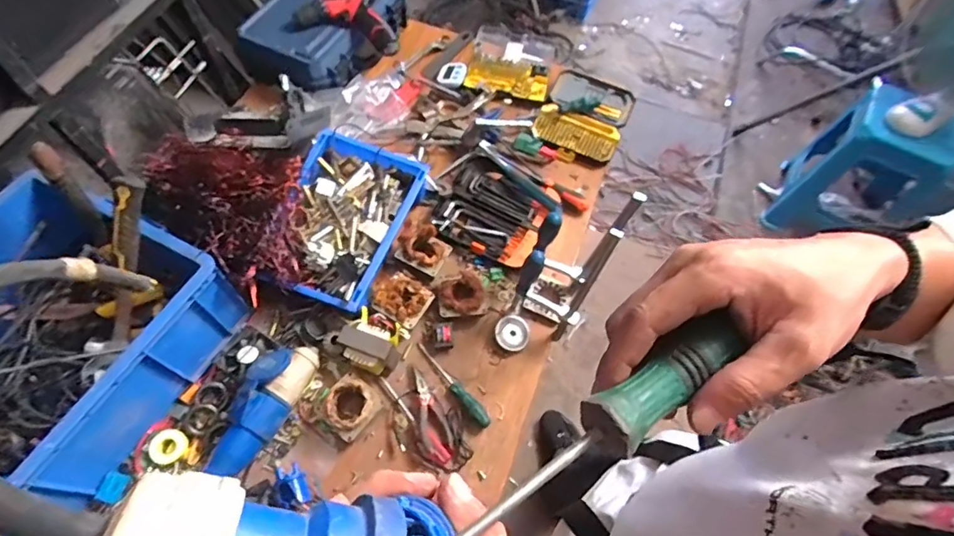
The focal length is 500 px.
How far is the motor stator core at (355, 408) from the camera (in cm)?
78.6
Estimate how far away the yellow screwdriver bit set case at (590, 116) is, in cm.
112.7
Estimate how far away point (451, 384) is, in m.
0.82
